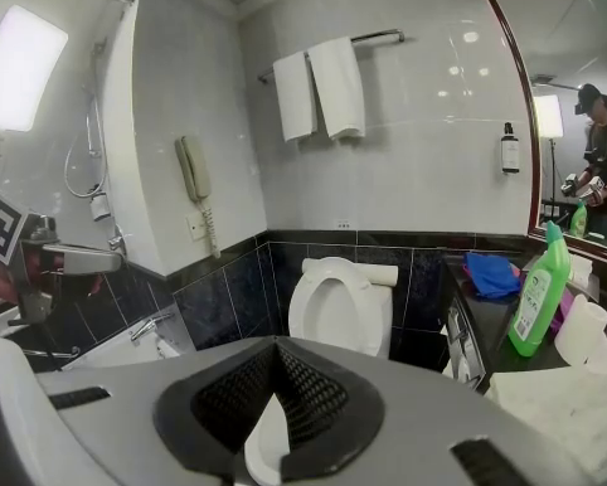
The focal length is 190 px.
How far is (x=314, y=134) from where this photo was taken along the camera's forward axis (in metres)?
0.741

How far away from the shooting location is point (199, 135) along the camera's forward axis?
0.578m

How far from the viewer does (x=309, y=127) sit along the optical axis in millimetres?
651

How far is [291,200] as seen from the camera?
34.99 inches

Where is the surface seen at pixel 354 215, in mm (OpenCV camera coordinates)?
(216, -112, 794)

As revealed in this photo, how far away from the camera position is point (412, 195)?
2.217ft

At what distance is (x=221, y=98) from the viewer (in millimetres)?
643

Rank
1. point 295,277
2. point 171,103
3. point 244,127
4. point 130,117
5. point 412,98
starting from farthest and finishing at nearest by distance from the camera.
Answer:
point 295,277 → point 244,127 → point 412,98 → point 171,103 → point 130,117

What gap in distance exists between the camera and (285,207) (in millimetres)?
915

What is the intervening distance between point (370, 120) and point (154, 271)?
3.209 ft

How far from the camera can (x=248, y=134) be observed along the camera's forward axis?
0.825 metres

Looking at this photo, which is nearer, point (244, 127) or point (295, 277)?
point (244, 127)

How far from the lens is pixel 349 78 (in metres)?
0.538

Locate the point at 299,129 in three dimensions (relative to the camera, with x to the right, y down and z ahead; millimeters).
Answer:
(-8, -438, 664)

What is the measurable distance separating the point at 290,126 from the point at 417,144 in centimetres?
48.5

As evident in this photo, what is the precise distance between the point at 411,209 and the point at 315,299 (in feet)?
1.638

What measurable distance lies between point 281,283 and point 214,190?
0.640m

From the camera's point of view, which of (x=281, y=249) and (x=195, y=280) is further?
(x=281, y=249)

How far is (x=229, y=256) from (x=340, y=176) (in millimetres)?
573

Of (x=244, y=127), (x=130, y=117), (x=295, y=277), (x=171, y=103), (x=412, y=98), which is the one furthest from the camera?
(x=295, y=277)

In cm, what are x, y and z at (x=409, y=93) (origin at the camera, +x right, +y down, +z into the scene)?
(40.7, -53.4, 55.0)

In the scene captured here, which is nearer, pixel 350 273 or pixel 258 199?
pixel 350 273

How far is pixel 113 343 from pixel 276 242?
1.223 m
